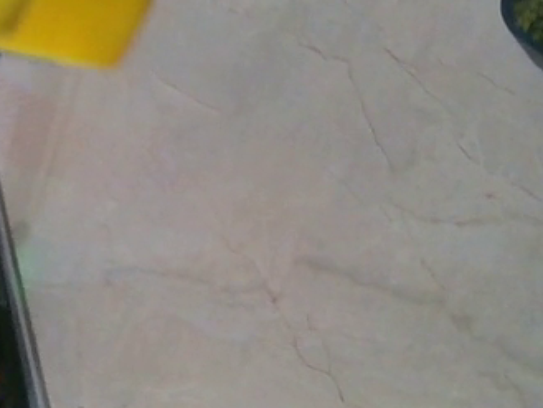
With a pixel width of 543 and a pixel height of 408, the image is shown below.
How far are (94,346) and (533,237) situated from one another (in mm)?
221

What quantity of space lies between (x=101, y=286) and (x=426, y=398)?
198 millimetres

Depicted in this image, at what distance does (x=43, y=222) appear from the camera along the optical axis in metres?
0.41

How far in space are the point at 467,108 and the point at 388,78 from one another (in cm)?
3.8

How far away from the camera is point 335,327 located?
0.24m

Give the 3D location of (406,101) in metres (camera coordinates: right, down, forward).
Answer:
(0.049, -0.037, 0.253)

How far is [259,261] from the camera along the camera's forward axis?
0.27m

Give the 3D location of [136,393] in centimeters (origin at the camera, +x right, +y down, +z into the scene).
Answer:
(-6.3, 9.0, 29.5)

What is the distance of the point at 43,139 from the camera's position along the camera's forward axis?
1.498 ft

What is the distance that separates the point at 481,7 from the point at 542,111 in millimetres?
51

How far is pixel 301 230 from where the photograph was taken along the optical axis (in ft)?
0.87

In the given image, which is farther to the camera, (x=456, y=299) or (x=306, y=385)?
(x=306, y=385)

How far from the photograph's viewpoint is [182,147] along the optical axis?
33.9 centimetres

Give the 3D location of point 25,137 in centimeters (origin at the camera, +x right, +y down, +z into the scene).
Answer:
(-18.8, -5.1, 48.2)

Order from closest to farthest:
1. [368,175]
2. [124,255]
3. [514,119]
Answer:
[514,119] < [368,175] < [124,255]

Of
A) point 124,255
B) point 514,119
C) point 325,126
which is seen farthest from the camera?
point 124,255

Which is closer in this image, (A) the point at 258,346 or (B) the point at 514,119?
(B) the point at 514,119

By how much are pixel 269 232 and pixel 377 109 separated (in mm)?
64

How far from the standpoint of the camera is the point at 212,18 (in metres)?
0.36

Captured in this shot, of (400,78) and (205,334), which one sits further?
(205,334)

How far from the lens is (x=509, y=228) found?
21.0cm

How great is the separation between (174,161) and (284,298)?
0.379ft

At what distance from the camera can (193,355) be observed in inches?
11.01
